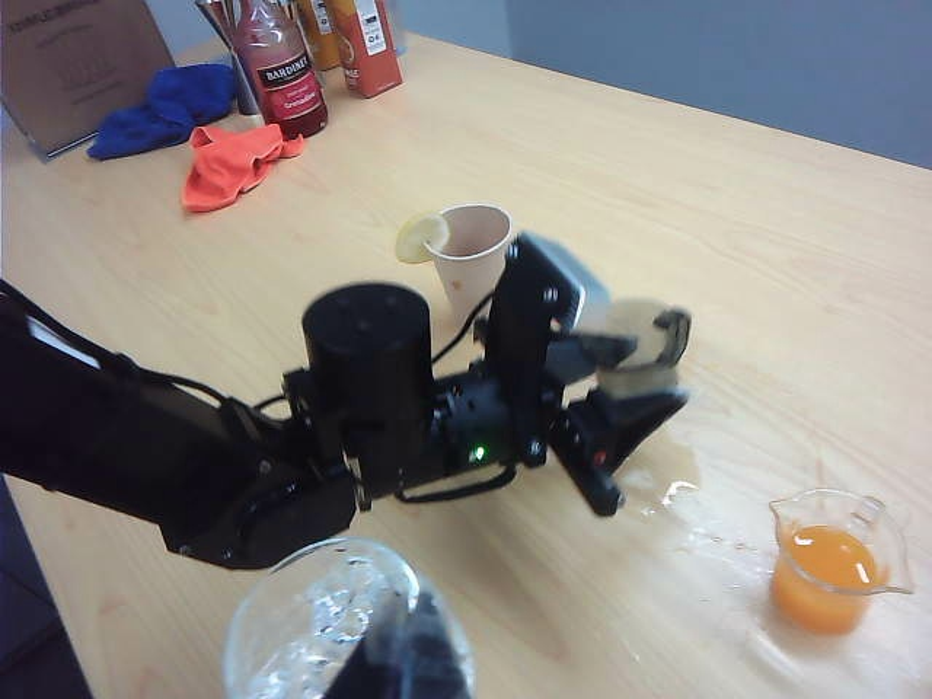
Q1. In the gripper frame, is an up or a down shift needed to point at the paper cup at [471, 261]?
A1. It's down.

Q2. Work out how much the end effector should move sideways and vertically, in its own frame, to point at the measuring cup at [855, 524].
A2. It's 212mm to the right and 189mm down.

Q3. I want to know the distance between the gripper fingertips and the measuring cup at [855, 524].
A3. Roughly 347mm.

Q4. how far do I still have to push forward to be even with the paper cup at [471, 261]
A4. Estimated 407mm.

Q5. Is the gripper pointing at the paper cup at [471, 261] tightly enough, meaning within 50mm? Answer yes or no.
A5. No.

